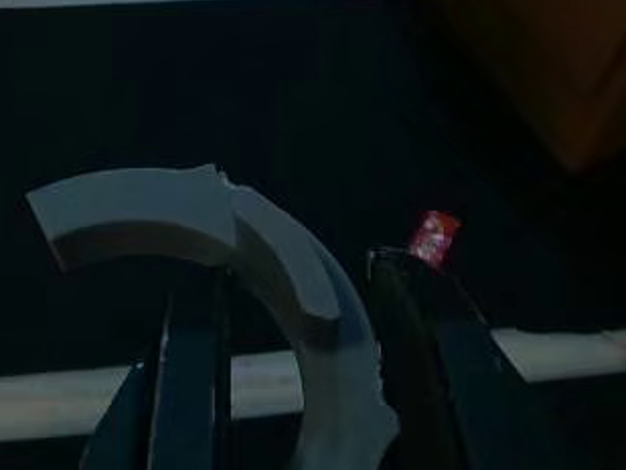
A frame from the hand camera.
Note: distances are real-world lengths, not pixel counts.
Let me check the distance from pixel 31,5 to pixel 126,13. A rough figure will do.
6 inches.
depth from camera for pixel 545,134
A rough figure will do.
41 inches.
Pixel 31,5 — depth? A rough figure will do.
47 inches.
